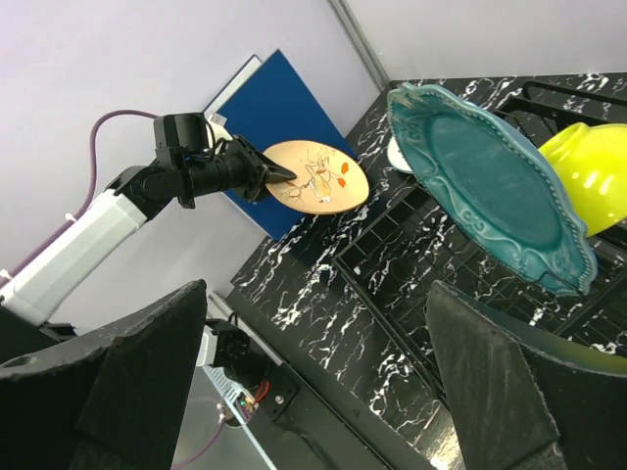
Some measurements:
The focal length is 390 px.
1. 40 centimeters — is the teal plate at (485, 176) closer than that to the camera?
yes
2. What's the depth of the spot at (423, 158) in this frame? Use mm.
roughly 362 millimeters
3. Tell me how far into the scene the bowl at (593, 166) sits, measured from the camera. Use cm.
roughly 26.8 centimeters
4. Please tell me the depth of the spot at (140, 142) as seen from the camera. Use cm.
roughly 77.2 centimeters
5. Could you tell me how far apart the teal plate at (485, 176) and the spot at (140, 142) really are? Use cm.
roughly 69.6 centimeters
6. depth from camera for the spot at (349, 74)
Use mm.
roughly 1001 millimeters
